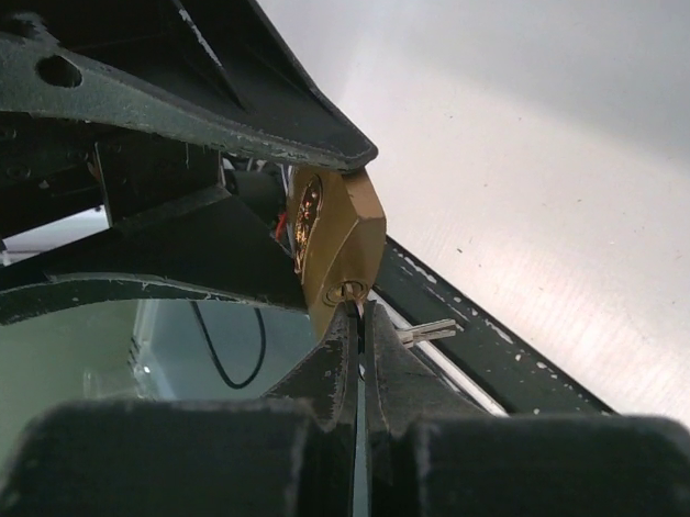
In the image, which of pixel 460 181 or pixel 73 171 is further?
pixel 460 181

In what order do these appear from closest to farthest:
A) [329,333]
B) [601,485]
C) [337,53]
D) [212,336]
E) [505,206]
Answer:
[601,485] < [329,333] < [505,206] < [337,53] < [212,336]

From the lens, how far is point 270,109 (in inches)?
5.41

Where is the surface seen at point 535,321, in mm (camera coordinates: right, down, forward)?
(134, 44, 326)

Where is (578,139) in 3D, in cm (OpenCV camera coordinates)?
(15.2, -7.7, 29.9)

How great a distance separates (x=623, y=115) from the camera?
0.913 feet

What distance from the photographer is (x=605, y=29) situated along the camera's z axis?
0.931ft

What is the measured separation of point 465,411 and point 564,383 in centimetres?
27.9

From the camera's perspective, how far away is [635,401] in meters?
0.28

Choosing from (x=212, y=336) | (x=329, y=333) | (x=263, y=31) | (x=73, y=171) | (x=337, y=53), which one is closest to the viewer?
(x=329, y=333)

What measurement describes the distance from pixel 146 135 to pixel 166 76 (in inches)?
1.88

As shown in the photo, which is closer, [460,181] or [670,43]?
[670,43]

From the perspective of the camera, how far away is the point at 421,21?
1.289ft

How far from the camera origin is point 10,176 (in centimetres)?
15.4

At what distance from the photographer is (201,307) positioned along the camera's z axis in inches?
28.20

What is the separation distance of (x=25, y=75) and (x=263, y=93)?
2.29 inches

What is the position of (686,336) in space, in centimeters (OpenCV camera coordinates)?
(19.4, 4.4, 25.8)

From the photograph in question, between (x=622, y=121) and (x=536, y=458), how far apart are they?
30.9 centimetres

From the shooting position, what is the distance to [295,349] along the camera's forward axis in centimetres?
53.7

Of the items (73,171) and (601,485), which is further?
(73,171)

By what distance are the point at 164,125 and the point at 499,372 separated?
29.9 centimetres

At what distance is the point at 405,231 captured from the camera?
0.41 meters

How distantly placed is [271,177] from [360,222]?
0.42 metres
